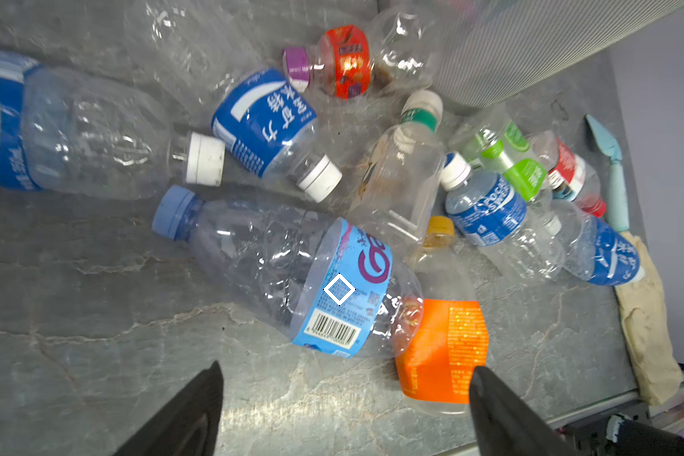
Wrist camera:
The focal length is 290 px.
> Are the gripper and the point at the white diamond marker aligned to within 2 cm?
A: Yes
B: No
B
